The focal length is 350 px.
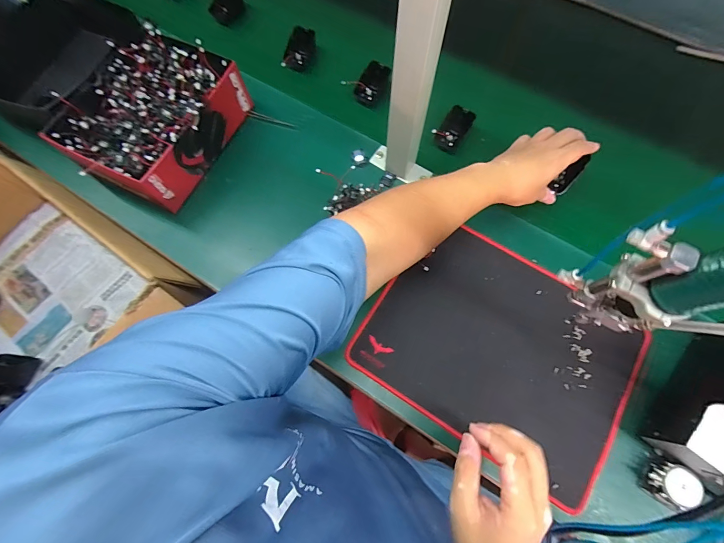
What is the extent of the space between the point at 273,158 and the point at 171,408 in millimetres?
478

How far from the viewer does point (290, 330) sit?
269 mm

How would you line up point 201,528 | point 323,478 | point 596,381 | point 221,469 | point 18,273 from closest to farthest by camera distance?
point 201,528
point 221,469
point 323,478
point 596,381
point 18,273

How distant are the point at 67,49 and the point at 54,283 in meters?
0.408

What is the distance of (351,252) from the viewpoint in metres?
0.327

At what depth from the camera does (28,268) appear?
57.1 centimetres

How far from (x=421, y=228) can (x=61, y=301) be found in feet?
1.923

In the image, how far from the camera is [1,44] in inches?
22.50

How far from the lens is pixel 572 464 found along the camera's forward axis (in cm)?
43.4

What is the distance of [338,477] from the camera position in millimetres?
311

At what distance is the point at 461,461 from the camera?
33.8cm

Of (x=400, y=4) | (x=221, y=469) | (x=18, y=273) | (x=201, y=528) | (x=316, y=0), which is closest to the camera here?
(x=201, y=528)

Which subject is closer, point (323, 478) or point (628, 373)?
point (323, 478)

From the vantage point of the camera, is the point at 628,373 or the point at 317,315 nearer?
the point at 317,315

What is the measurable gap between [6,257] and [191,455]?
0.641m

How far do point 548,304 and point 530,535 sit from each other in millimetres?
300

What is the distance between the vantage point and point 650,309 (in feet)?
0.824

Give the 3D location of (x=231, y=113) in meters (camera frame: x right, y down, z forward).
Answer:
(-0.210, -0.254, 0.563)

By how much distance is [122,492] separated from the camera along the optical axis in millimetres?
161

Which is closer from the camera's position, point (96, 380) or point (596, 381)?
point (96, 380)

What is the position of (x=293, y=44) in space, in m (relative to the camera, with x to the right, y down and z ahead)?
(-0.121, -0.401, 0.619)

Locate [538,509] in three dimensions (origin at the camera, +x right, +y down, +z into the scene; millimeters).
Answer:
(152, 205, 302)

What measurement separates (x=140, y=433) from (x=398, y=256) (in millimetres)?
271
